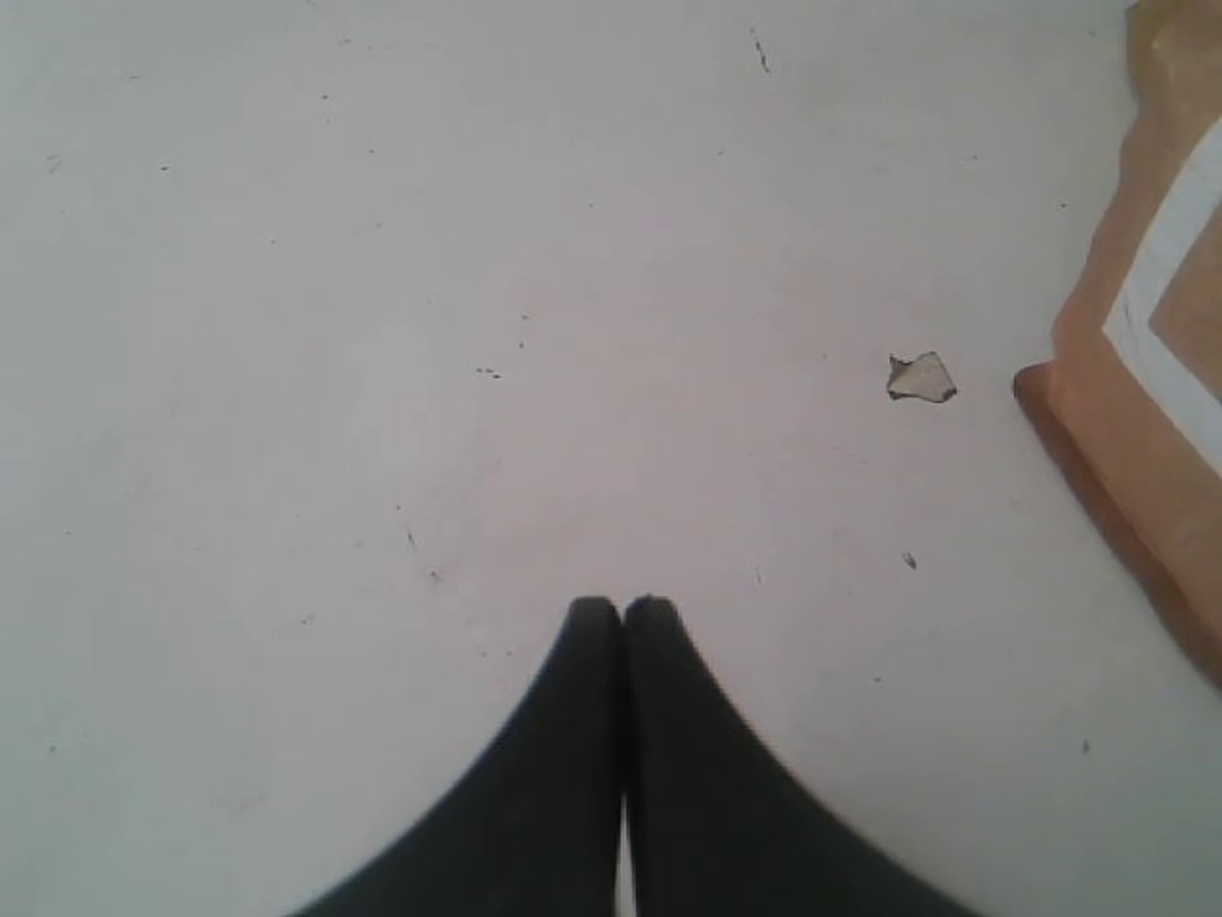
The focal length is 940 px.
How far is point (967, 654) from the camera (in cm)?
21.7
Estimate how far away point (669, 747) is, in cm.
8.2
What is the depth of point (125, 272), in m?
0.344
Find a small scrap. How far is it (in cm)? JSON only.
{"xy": [919, 375], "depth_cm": 27.8}
